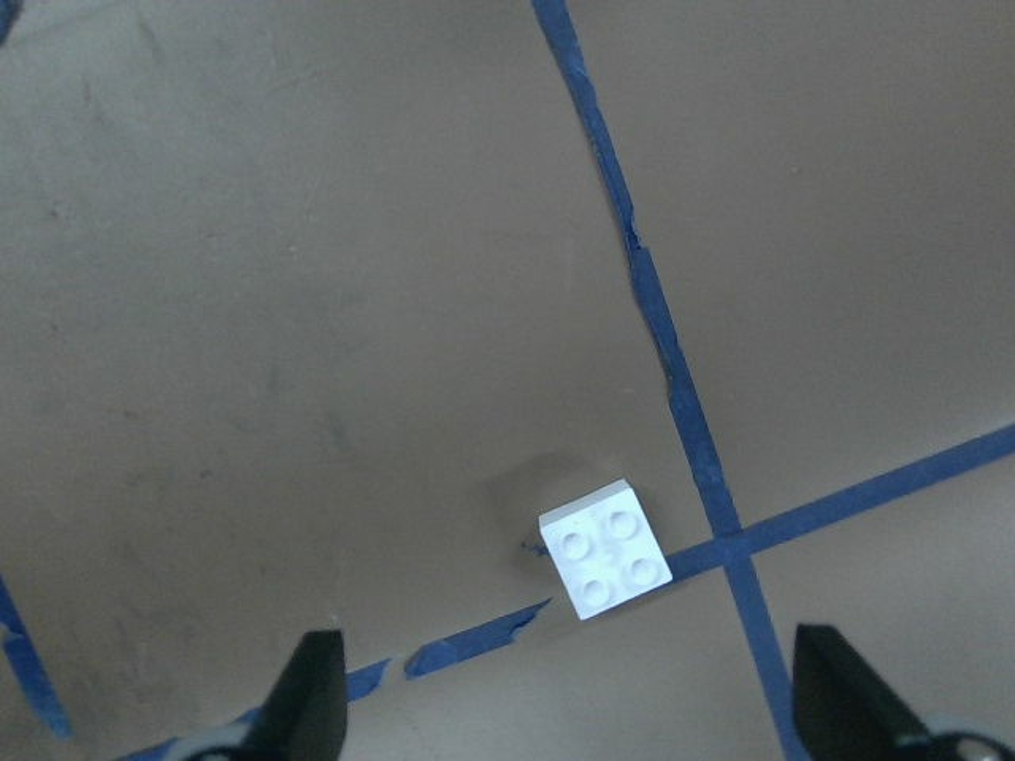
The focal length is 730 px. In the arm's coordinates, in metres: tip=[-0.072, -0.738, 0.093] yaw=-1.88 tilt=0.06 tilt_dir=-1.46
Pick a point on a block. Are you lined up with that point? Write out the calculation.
Block: pixel (600, 539)
Where the gripper would land: (533, 536)
Offset right in the image ≈ 0.018 m
Offset up in the image ≈ 0.005 m
Image right, in the arm's axes = (cos(yaw), sin(yaw)) = (cos(-1.88), sin(-1.88)) = (-0.304, -0.953)
Image up, in the arm's axes = (-sin(yaw), cos(yaw)) = (0.953, -0.304)
Move = offset right × image right + offset up × image up = 0.018 × (-0.304, -0.953) + 0.005 × (0.953, -0.304) = (-0.001, -0.019) m
New position = tip + move = (-0.072, -0.738) + (-0.001, -0.019) = (-0.073, -0.757) m
Distance to move = √((-0.001)² + (-0.019)²) = 0.019 m
Lined up (within 0.02 m)? 0.019 < 0.02, so yes
